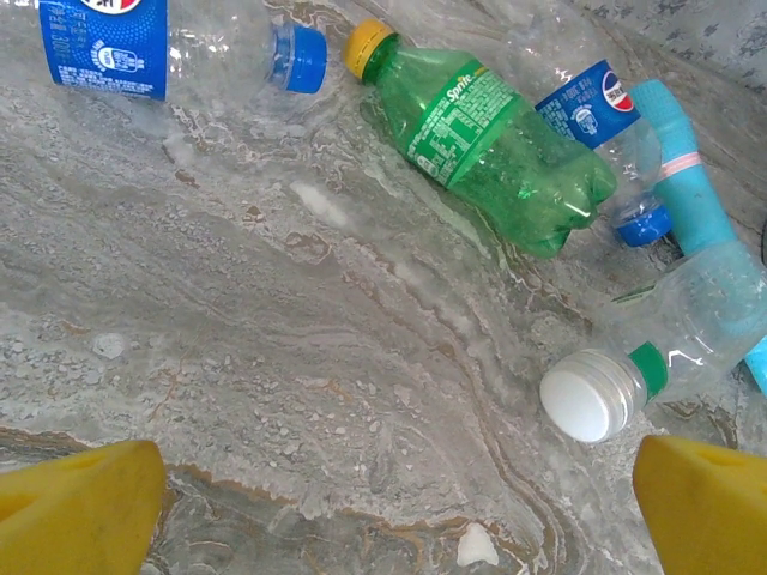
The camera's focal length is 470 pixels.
Q1. Does a 3 inches opening suffice to grasp the green bottle across its width? Write 1 for yes and 0 for no.
A1. 1

Q2. I want to know how far the yellow cap is from the camera.
A2. 9.8 inches

Q3. Need the green bottle's length.
A3. 6.3 inches

